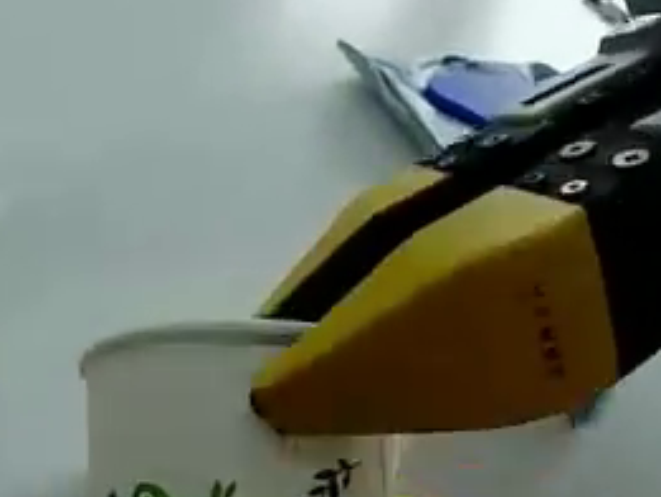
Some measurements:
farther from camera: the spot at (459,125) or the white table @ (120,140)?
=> The spot at (459,125)
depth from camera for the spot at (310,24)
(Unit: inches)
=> 14.6 inches
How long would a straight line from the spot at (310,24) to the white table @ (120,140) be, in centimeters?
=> 20.4 centimeters
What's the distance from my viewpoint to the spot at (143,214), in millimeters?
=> 197 millimeters
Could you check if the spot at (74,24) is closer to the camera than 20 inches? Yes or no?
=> Yes
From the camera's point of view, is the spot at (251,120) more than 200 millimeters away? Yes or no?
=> Yes
